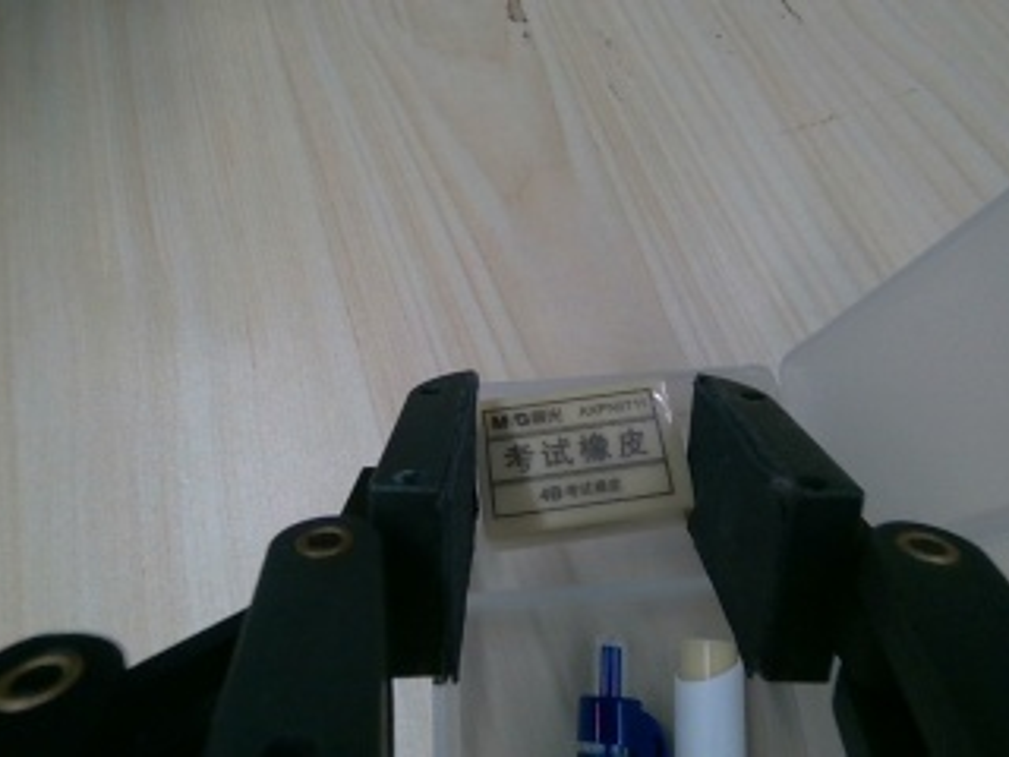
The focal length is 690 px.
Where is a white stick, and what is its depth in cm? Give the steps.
Position in the image: (707, 682)
Endpoints: (676, 697), (742, 697)
Apparent size = 742 - 676 = 66 px
True size ≈ 1.2 cm
Depth = focal length * true size / apparent size = 690 * 1.2 / 66 = 12.5 cm
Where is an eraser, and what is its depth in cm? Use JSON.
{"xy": [575, 465], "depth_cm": 8.7}
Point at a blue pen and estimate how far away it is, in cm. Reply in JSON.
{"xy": [613, 698], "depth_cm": 12.4}
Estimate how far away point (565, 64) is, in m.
0.208
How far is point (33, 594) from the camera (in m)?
0.146
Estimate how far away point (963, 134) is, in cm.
19.3
